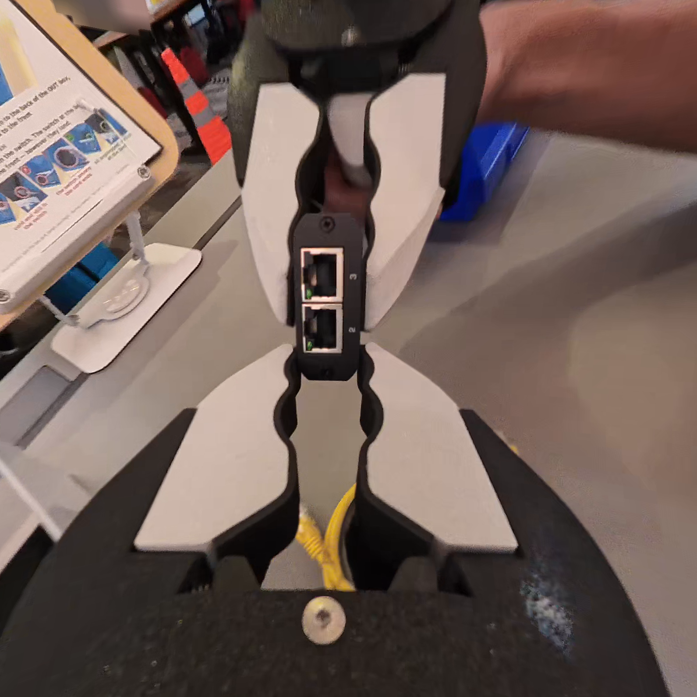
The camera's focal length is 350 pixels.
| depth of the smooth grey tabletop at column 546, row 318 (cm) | 28.7 |
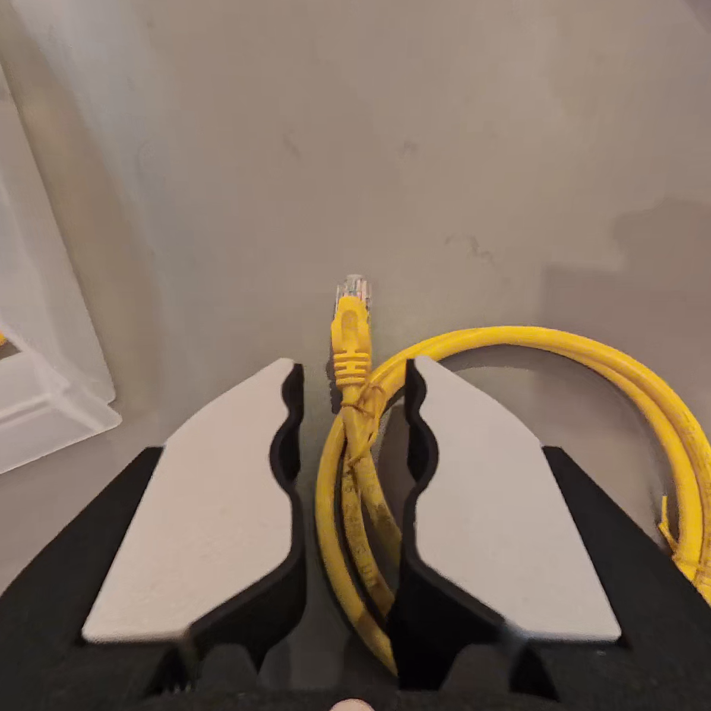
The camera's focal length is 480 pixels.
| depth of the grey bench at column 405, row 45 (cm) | 21.9 |
